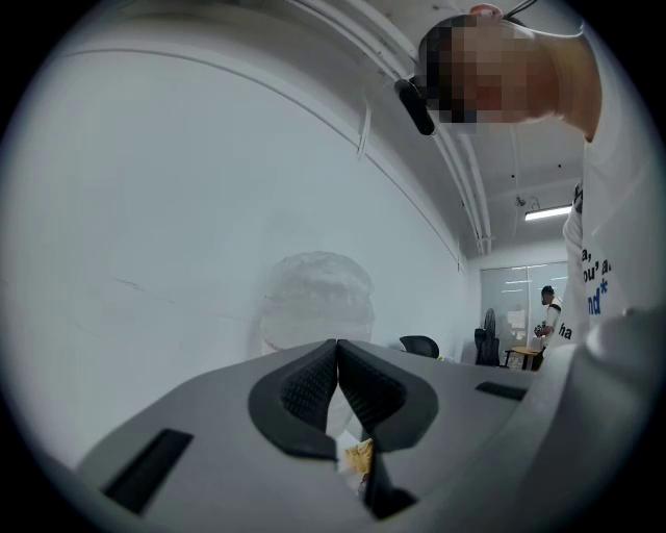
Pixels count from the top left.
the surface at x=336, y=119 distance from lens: 0.68m
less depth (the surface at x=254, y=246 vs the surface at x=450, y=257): The surface at x=254, y=246
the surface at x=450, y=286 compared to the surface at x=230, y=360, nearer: The surface at x=230, y=360
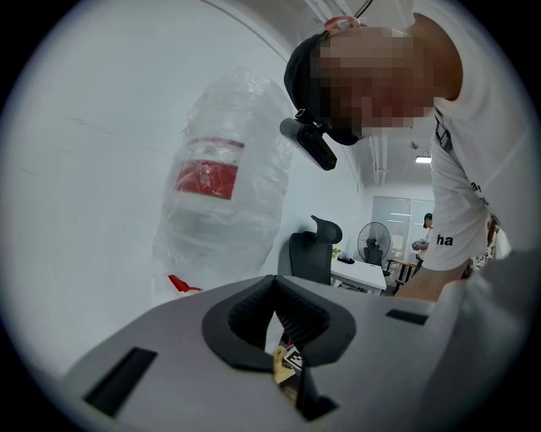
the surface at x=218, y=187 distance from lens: 0.18m
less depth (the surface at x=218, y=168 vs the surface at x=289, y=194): The surface at x=218, y=168
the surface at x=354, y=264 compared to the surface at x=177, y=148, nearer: The surface at x=177, y=148
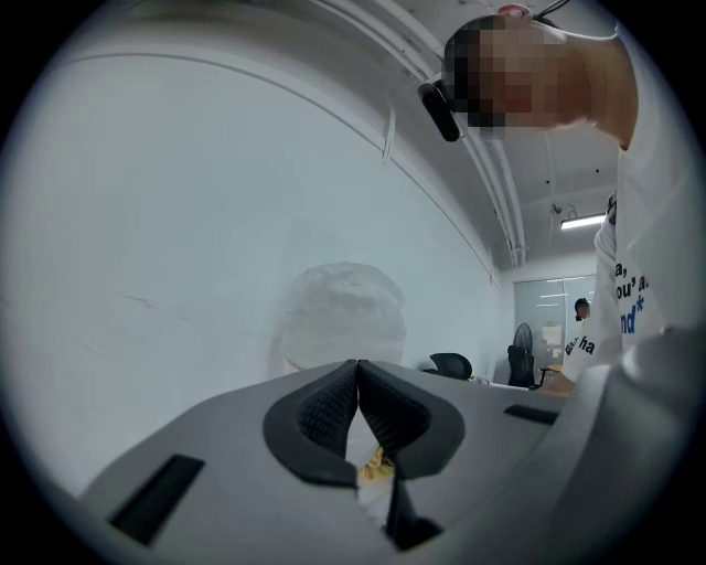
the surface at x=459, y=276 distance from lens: 1.22m
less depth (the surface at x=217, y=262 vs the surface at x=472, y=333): The surface at x=217, y=262
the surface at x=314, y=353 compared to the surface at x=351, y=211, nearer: The surface at x=314, y=353
